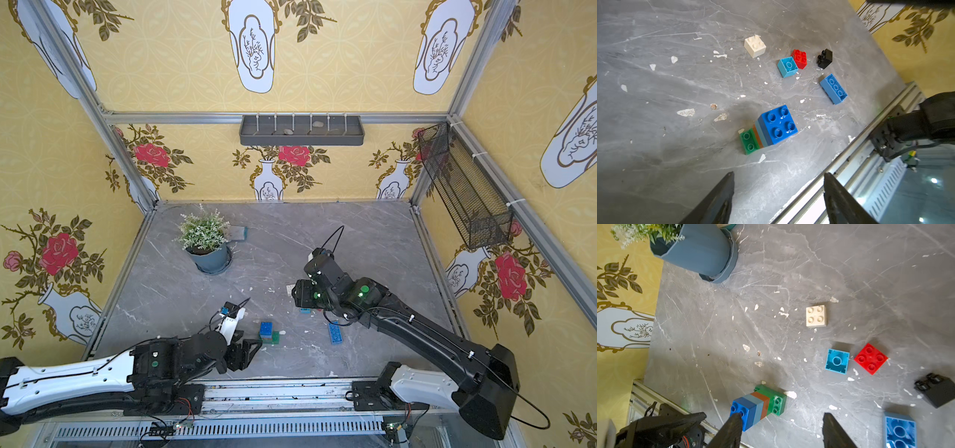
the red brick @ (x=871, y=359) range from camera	21.2 cm
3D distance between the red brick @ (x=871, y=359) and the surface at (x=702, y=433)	40.4 cm
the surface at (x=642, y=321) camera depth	55.1 cm
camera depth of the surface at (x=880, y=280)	23.2 cm
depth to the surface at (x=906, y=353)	20.9 cm
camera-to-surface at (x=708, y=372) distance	38.8 cm
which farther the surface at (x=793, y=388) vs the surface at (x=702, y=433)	the surface at (x=702, y=433)
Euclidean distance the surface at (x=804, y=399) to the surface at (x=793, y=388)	2.4 cm
